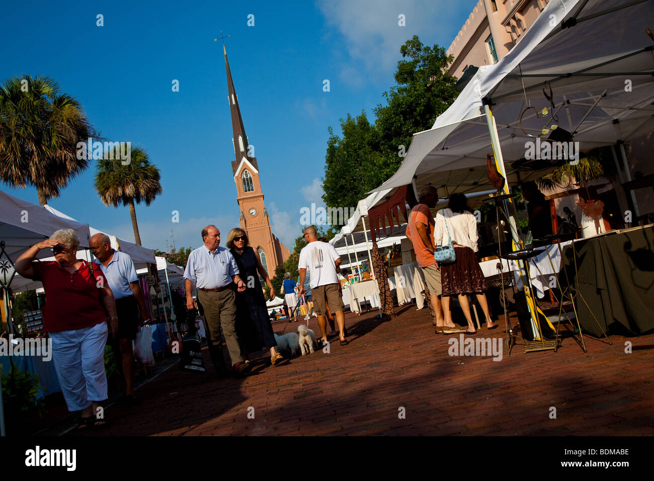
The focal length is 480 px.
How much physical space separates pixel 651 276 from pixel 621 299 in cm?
36

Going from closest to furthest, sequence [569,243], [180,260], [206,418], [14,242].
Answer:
[206,418] < [569,243] < [14,242] < [180,260]

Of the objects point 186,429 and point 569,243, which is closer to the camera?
point 186,429

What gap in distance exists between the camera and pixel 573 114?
9539 millimetres

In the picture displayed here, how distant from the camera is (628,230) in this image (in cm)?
502

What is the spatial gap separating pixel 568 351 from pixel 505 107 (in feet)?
17.1

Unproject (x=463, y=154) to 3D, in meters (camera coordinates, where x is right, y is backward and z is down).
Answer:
(2.86, -10.12, -1.80)

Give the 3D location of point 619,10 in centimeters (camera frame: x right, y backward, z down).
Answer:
(327, -538, -257)

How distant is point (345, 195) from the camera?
35.3 metres

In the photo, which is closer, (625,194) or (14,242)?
(14,242)

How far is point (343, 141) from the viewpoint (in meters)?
36.3

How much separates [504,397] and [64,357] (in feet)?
13.5

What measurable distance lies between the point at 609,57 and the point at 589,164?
5580 mm

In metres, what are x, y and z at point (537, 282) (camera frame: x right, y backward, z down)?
(3.55, -8.13, 0.70)

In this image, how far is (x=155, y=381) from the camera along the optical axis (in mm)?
8211

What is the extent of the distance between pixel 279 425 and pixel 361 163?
30.6m

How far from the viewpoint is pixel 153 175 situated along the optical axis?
29844 mm

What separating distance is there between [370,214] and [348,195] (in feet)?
74.6

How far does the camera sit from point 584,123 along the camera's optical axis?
394 inches

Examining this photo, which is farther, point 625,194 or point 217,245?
point 625,194

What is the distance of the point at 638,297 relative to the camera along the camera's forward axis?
16.1 ft

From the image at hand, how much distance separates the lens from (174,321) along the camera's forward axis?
1598cm

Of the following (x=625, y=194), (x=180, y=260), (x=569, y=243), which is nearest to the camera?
(x=569, y=243)
